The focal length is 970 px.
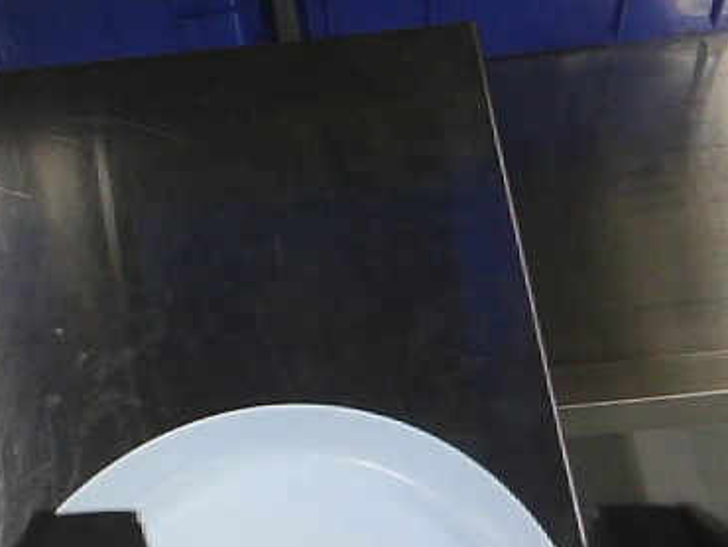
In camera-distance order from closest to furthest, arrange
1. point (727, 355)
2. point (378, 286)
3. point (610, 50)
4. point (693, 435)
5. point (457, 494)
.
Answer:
point (457, 494) → point (378, 286) → point (727, 355) → point (610, 50) → point (693, 435)

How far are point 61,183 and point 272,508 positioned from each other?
0.184 metres

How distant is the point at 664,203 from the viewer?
91.7 centimetres

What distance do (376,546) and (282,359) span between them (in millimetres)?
83

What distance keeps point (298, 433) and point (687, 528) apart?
23.2 cm

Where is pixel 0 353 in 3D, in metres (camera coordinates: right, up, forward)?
(-0.139, -0.031, 0.372)

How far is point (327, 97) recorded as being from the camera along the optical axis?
44.7 cm

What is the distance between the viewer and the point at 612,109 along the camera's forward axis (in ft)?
3.262

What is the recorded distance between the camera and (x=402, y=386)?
0.353 meters

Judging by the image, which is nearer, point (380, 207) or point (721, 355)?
point (380, 207)

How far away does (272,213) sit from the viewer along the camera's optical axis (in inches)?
16.03

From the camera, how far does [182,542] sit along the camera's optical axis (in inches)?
12.54

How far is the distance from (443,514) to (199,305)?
13.0 centimetres

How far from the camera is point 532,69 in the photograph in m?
1.041

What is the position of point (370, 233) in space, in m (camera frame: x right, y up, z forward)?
(0.003, 0.017, 0.397)

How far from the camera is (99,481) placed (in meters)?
0.320

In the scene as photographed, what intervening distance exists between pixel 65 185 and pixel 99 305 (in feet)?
0.224

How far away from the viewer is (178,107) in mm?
448

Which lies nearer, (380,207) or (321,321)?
(321,321)

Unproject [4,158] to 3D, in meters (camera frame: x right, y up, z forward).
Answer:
(-0.159, 0.051, 0.434)

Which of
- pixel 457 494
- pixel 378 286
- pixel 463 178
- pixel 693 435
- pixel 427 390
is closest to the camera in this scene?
pixel 457 494

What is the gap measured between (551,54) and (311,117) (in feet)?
2.209

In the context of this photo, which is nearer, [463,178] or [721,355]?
[463,178]
